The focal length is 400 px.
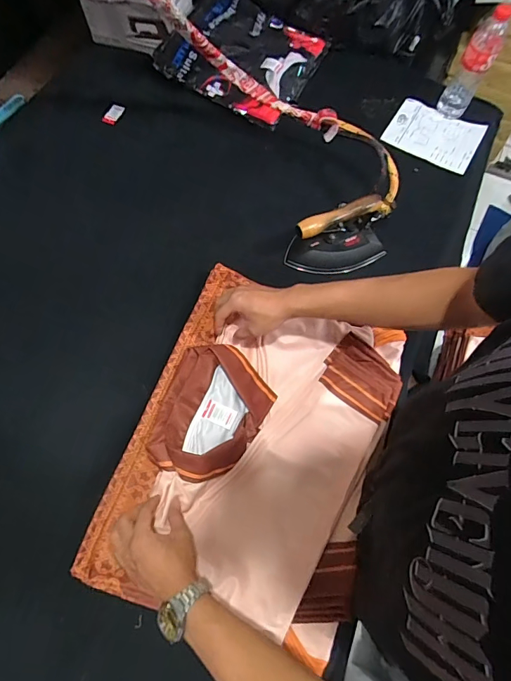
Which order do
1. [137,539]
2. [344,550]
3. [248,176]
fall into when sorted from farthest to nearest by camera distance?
[248,176] → [344,550] → [137,539]

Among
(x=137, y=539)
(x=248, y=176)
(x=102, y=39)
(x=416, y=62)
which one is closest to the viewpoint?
(x=137, y=539)

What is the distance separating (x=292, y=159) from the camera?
84.2 centimetres

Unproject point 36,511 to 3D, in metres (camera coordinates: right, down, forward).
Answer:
(-0.407, 0.318, 0.738)

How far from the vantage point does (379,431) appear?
0.658 m

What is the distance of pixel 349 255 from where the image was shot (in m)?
0.792

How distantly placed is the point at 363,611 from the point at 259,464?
0.788 feet

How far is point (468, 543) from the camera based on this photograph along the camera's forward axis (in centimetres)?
25.5

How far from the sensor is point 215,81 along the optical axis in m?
0.919

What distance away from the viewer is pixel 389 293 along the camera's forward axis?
0.548 metres

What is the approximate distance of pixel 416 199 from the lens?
0.916 meters

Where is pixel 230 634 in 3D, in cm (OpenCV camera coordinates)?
(-2.8, 32.6, 43.9)

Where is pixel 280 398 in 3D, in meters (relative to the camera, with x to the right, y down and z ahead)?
(0.043, 0.100, 0.683)

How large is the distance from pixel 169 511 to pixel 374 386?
0.387 metres

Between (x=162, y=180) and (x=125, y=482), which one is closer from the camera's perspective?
(x=125, y=482)

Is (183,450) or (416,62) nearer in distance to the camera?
(183,450)

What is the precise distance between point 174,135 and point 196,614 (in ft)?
2.998

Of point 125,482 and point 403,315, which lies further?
point 125,482

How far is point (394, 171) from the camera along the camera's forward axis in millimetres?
740

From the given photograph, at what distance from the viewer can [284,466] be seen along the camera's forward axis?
63.1cm

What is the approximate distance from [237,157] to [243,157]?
1.4 cm

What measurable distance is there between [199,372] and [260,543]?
10.89 inches

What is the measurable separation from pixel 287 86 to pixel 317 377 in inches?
28.22
